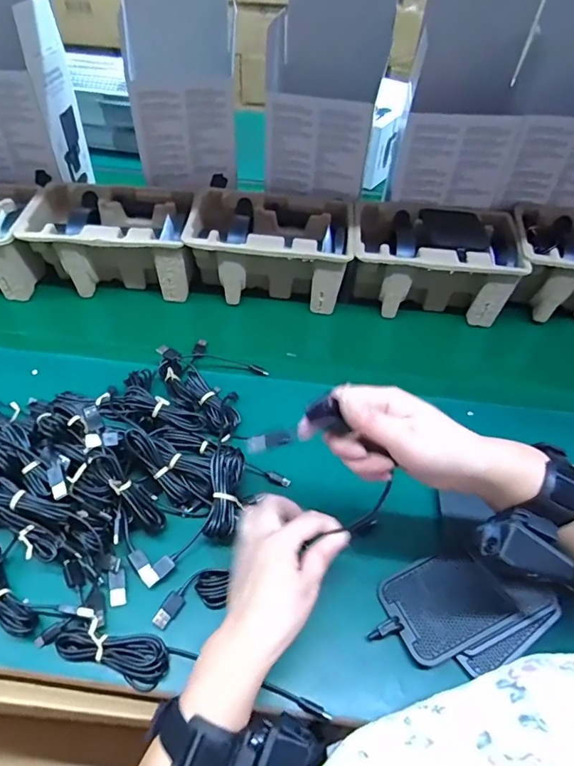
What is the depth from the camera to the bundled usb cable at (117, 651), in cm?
40.1
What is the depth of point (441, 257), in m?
0.64
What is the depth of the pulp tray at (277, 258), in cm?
70.5
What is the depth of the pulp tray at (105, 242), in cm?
70.6
